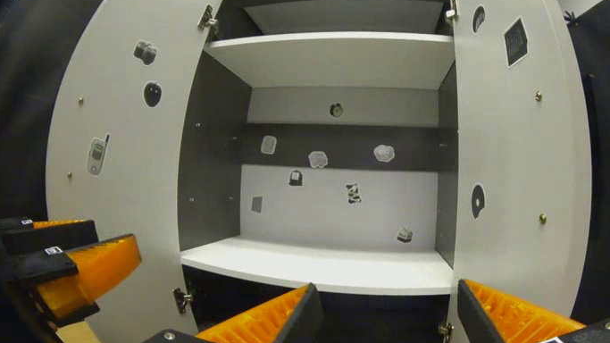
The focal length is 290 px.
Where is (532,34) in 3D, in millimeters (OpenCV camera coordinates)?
(167, -121, 141)

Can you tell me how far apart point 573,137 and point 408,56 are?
0.433 m

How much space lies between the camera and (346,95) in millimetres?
710

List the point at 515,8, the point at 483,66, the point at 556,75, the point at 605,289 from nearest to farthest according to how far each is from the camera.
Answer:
the point at 556,75 → the point at 515,8 → the point at 483,66 → the point at 605,289

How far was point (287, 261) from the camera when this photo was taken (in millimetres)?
533

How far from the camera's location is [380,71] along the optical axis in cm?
57.2

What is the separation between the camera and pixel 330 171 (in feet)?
2.346

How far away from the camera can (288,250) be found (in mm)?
619

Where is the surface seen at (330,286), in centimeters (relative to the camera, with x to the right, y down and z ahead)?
(2.9, 19.8, 40.4)

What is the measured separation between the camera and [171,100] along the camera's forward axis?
1.440ft

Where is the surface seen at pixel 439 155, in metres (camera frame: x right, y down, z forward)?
(0.312, -0.039, 0.609)

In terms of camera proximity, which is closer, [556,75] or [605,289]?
[556,75]

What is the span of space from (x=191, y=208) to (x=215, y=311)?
0.278 metres

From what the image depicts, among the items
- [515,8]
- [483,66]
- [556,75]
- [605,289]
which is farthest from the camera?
[605,289]

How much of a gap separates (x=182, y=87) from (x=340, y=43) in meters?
0.298

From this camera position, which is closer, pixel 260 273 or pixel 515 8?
pixel 515 8

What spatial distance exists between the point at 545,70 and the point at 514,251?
0.165m

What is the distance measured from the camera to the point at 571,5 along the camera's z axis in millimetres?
895

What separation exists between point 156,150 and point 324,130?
430mm

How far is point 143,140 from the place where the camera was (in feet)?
1.270

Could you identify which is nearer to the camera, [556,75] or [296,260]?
[556,75]

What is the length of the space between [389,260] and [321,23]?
2.154 ft

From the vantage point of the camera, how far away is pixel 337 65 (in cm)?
56.4
